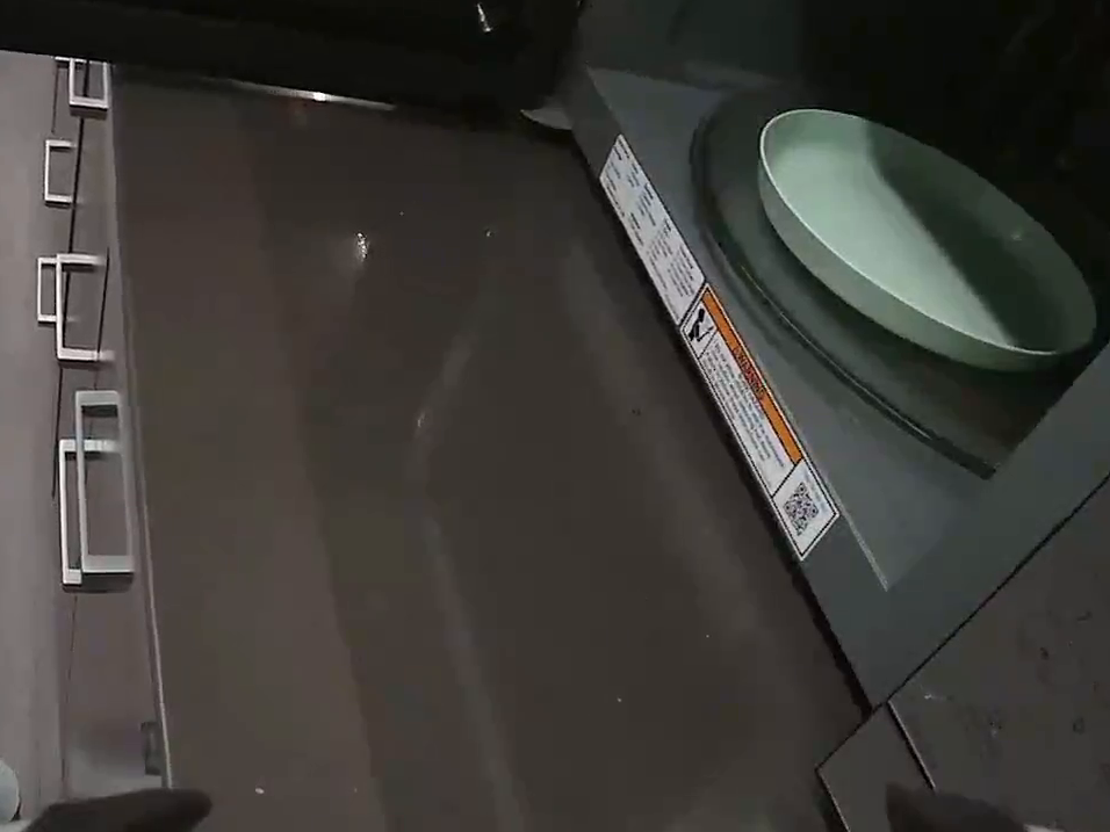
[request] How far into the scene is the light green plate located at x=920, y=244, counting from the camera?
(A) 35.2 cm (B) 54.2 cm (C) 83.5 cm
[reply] B
